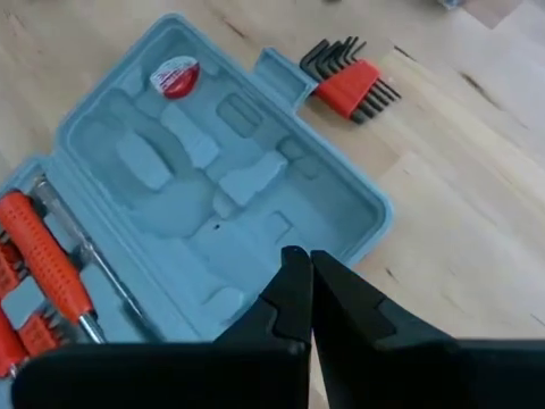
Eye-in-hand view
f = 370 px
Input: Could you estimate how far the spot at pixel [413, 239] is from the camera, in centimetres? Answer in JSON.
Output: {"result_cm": 20.7}
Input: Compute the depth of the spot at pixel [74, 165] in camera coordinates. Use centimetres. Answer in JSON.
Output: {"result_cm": 25.9}
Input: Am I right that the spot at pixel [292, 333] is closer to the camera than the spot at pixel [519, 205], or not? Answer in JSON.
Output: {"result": true}
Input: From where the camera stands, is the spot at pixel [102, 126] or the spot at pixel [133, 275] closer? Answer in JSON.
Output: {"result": "spot at pixel [133, 275]"}
